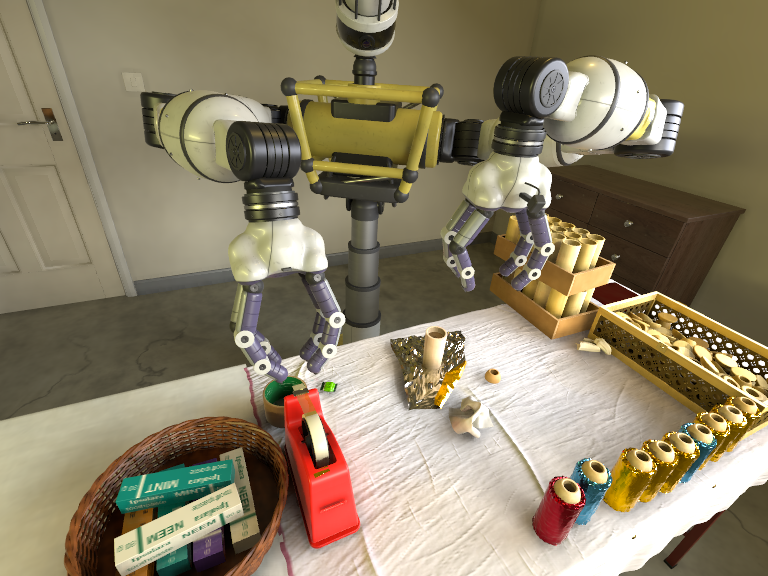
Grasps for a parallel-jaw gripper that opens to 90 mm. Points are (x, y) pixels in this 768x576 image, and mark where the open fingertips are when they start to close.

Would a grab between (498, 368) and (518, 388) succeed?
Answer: No

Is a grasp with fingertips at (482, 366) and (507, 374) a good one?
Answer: No

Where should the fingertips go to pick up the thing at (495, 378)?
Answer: [[480, 374], [505, 382]]

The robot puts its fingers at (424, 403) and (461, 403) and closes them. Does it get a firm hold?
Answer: No

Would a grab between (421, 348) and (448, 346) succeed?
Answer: Yes

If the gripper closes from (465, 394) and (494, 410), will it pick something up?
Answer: No

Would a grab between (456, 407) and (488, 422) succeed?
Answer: Yes

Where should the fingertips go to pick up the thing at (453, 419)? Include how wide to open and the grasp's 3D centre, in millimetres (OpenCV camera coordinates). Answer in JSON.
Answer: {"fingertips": [[455, 408], [484, 425]], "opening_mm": 66, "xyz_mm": [171, 256, 761]}

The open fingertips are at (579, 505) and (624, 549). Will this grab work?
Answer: No

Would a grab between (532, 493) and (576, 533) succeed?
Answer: No

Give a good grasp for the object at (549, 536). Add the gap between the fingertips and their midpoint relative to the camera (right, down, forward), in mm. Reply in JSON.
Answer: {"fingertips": [[539, 484], [588, 518]], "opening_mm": 70, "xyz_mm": [257, 306, 549]}

